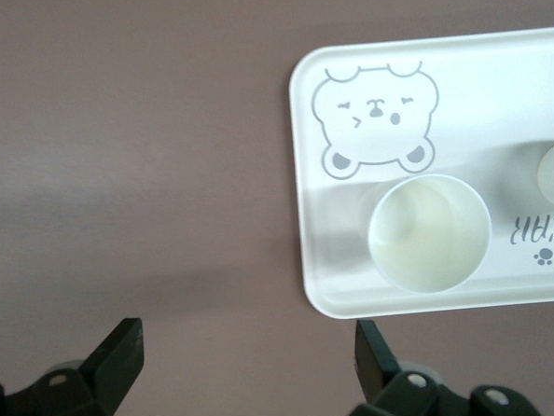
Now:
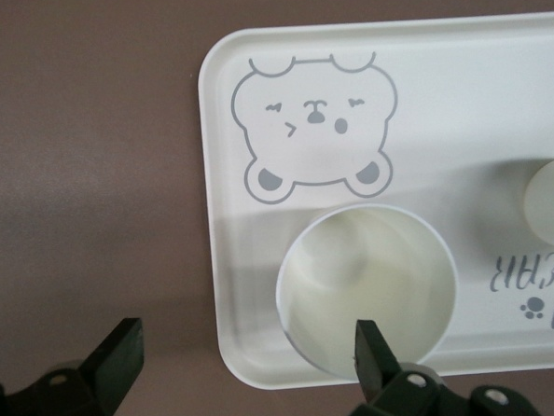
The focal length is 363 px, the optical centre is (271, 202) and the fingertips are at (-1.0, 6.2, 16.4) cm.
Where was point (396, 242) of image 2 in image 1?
[442, 204]
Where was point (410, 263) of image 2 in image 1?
[453, 219]
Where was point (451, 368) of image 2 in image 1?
[479, 302]
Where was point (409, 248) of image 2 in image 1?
[453, 208]
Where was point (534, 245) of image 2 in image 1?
[546, 208]
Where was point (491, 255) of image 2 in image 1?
[512, 216]
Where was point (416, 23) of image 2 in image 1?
[454, 39]
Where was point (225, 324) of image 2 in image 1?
[308, 271]
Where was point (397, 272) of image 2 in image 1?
[441, 229]
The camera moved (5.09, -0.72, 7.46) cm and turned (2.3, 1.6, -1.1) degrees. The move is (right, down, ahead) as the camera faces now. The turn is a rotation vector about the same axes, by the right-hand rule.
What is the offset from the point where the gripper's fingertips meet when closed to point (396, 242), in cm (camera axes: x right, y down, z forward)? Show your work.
In image 1: (442, 204)
Lens distortion: small
With the camera's turn undone = (442, 204) rotated by (-2.3, -1.6, 1.1) degrees = (430, 222)
Shift in x = 430 - 396 = 34 px
Pixels from centre = 430 - 271 = 159 px
Depth = (focal length · move right - pixels from centre · move ahead) / shift = (363 · 5.09 - 159 · 7.46) / 34 = (1847.67 - 1186.14) / 34 = 661.53 / 34 = 19.5 cm
Right of the camera = (x - centre x) · depth / focal length = (396 - 271) · 19.5 / 363 = 6.7 cm
Down from the camera = (y - centre y) · depth / focal length = (242 - 202) · 19.5 / 363 = 2.1 cm
From the fingertips = (right, down, depth) - fingertips = (6.7, 2.1, 19.5) - (-1.0, 6.2, 16.4) = (7.7, -4.1, 3.1) cm
Between the fingers? no
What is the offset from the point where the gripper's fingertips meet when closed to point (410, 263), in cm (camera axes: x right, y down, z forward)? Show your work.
In image 1: (453, 219)
Lens distortion: small
With the camera's turn undone = (453, 219) rotated by (-2.3, -1.6, 1.1) degrees = (440, 237)
Shift in x = 440 - 410 = 30 px
Pixels from centre = 440 - 271 = 169 px
Depth = (focal length · move right - pixels from centre · move ahead) / shift = (363 · 5.09 - 169 · 7.46) / 30 = (1847.67 - 1260.74) / 30 = 586.93 / 30 = 19.6 cm
Right of the camera = (x - centre x) · depth / focal length = (410 - 271) · 19.6 / 363 = 7.5 cm
Down from the camera = (y - centre y) · depth / focal length = (263 - 202) · 19.6 / 363 = 3.3 cm
From the fingertips = (right, down, depth) - fingertips = (7.5, 3.3, 19.6) - (-1.0, 6.2, 16.4) = (8.5, -2.9, 3.2) cm
Between the fingers? no
